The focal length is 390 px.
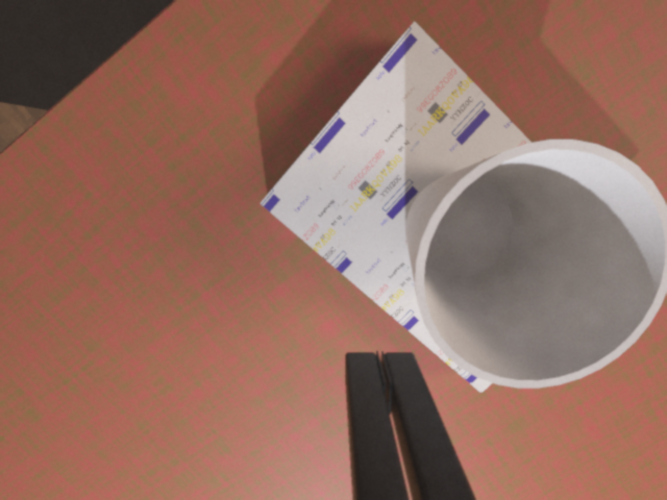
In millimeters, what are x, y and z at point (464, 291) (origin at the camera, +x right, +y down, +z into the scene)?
(68, 21, 201)

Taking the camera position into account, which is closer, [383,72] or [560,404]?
[383,72]

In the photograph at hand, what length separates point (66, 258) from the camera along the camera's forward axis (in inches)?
9.60

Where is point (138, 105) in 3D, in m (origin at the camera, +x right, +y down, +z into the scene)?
(-0.113, -0.083, 0.223)

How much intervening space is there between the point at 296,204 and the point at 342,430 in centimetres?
16.7

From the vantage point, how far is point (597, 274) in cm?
15.5

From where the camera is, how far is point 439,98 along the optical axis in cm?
19.8

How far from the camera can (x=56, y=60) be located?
28.10 inches

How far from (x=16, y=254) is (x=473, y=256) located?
278mm

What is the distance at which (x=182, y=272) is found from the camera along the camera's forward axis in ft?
0.808

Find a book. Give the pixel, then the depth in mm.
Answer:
[388, 171], 206 mm

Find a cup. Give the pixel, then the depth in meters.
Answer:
(539, 261), 0.186 meters

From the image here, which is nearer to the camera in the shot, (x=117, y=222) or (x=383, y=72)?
(x=383, y=72)

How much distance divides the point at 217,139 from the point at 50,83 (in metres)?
0.767

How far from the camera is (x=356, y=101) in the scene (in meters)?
0.198

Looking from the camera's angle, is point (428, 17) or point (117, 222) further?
point (117, 222)

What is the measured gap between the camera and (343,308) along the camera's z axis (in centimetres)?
25.3

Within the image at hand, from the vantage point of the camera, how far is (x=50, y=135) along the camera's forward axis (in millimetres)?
227

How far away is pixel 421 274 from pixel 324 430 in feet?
0.627
